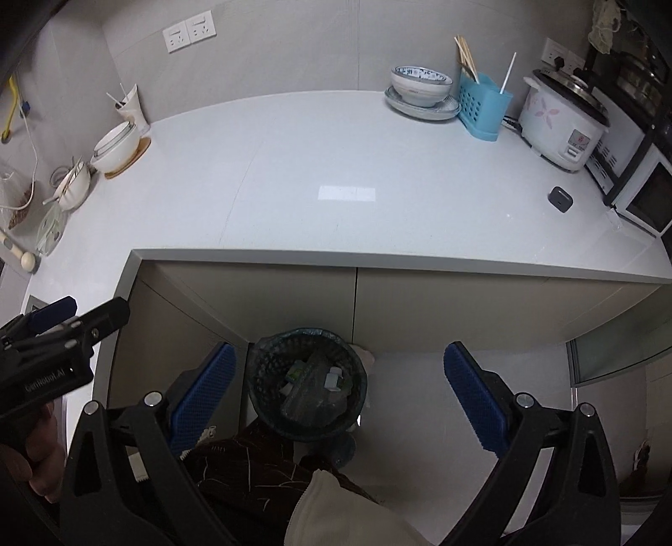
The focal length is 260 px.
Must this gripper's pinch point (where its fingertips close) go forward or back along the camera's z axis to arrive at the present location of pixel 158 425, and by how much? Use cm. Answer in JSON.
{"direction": "back", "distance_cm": 7.9}

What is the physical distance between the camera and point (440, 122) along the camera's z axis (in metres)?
0.506

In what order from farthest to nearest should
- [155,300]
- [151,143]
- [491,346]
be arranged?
[491,346]
[151,143]
[155,300]

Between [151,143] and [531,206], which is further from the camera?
[151,143]

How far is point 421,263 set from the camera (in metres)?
0.344

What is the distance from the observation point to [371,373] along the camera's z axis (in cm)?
101.4

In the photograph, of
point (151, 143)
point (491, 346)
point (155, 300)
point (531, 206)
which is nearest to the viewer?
point (531, 206)

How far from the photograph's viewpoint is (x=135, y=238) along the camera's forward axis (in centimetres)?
36.4

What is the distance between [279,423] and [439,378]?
2.449ft

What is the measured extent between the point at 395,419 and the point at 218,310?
800mm

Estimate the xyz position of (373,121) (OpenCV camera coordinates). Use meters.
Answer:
(0.069, -0.336, 0.498)

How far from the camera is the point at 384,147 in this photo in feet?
1.466

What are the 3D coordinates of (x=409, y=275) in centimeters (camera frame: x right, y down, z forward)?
(11.1, 0.2, 41.9)

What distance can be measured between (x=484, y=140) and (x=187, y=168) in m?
0.669

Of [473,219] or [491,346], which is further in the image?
[491,346]

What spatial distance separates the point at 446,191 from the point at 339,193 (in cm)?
17.7

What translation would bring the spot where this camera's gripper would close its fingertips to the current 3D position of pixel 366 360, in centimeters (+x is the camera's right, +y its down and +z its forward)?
(8.2, 26.3, 72.9)

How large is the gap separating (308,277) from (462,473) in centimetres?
110.7

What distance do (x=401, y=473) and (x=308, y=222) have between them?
1.055m

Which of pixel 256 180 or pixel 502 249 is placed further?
pixel 256 180

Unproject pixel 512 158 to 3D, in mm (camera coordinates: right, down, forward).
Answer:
(384, -259, 451)

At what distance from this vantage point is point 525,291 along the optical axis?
0.438 metres

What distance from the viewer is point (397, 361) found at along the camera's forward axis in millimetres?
1038

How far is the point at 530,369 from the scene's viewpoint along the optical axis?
3.225 ft

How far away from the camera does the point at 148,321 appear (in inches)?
17.03

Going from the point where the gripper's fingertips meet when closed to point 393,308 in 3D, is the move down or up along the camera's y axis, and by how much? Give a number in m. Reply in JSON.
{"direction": "down", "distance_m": 0.040}

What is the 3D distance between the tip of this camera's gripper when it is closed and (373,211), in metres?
0.273
